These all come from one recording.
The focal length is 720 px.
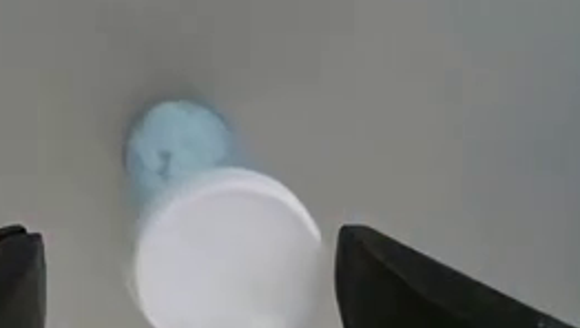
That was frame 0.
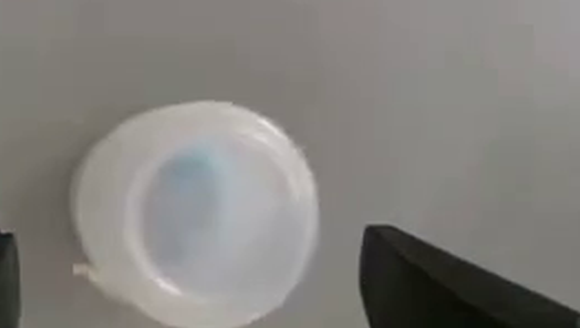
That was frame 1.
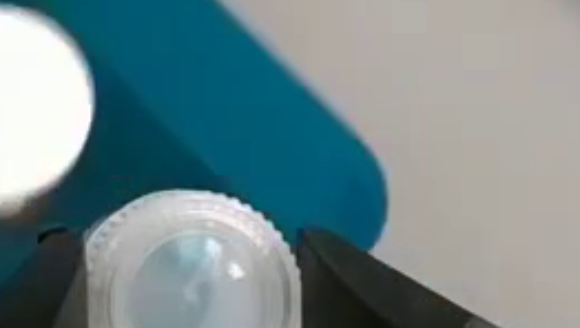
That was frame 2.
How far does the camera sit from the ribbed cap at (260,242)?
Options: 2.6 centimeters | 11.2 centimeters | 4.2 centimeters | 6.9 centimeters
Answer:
11.2 centimeters
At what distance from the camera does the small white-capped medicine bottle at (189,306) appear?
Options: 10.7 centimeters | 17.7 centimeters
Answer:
10.7 centimeters
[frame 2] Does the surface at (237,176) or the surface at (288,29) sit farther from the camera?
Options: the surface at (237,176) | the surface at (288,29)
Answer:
the surface at (288,29)
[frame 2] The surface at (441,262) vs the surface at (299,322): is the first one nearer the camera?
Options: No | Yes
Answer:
No
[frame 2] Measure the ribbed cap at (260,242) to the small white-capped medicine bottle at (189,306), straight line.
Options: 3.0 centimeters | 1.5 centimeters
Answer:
1.5 centimeters
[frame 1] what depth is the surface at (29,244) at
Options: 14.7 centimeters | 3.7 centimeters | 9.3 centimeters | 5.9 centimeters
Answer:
14.7 centimeters
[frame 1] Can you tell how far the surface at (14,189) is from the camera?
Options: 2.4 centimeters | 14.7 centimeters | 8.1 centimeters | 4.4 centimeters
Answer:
14.7 centimeters
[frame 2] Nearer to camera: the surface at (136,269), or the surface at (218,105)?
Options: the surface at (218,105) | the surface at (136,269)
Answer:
the surface at (136,269)
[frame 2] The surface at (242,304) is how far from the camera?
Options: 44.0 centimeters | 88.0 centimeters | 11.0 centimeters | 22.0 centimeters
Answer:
11.0 centimeters
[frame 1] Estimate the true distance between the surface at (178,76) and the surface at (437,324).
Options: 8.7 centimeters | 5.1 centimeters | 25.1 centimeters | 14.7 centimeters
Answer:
8.7 centimeters
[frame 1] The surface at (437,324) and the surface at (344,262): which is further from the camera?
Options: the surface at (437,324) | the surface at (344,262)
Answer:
the surface at (344,262)
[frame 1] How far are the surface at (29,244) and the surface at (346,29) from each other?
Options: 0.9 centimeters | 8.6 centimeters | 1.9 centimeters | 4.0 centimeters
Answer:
8.6 centimeters
